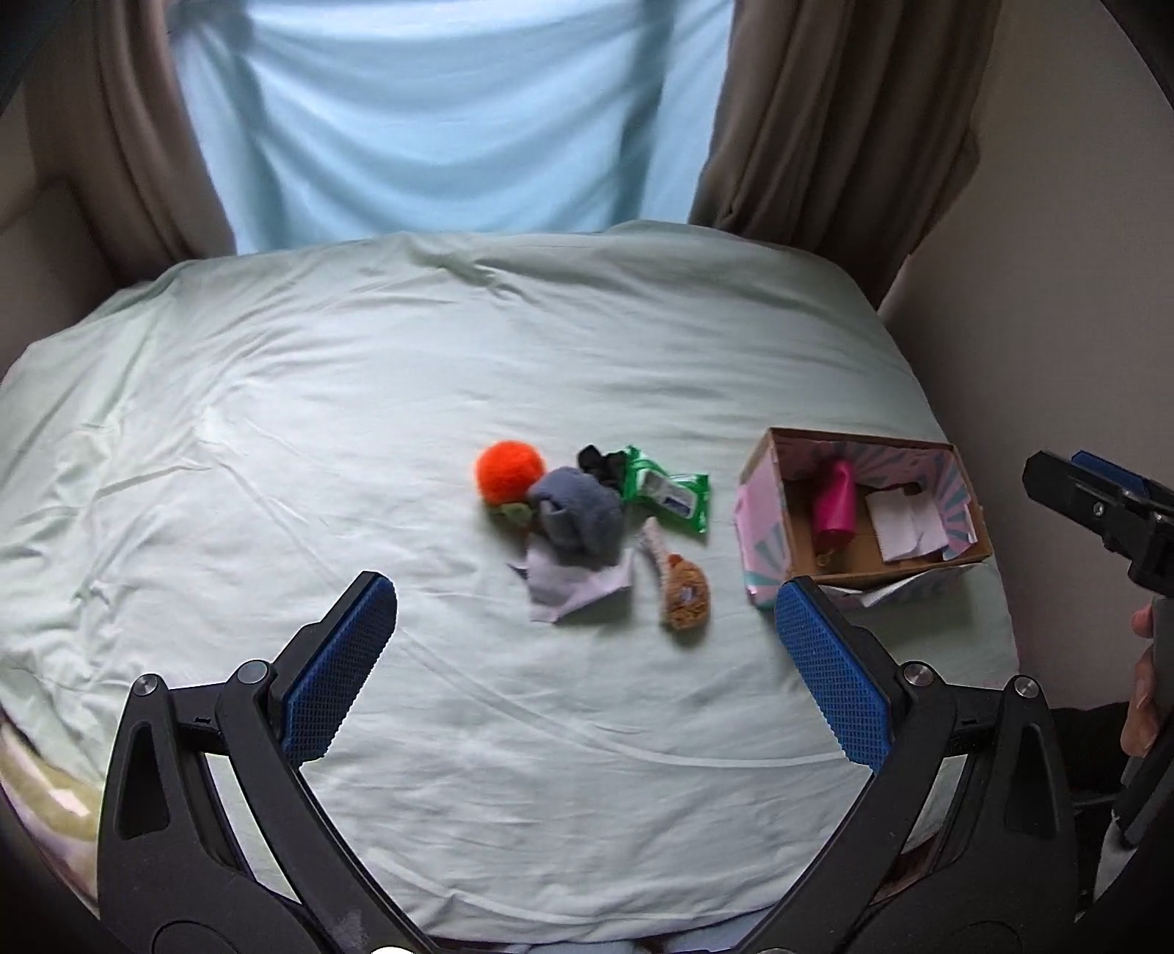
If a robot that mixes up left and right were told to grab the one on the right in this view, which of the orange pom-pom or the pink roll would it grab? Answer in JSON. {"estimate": "the orange pom-pom"}
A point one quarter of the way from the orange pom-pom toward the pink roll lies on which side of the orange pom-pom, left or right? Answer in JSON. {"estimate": "right"}
